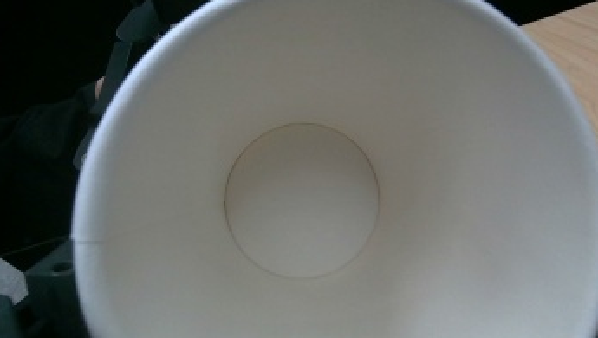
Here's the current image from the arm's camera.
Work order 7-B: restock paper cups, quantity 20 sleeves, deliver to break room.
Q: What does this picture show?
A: It shows a close view looking down into an empty white cup, with dark gripper parts at the left and a bit of wood-coloured surface at the upper right.
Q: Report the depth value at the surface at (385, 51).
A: Approximately 8.1 centimeters.
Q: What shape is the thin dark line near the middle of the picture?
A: It is a circle.
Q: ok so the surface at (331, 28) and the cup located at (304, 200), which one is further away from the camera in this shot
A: The cup located at (304, 200) is more distant.
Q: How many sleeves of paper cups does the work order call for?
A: The work order calls for 20 sleeves.
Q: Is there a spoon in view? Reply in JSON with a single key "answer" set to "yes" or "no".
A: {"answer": "no"}
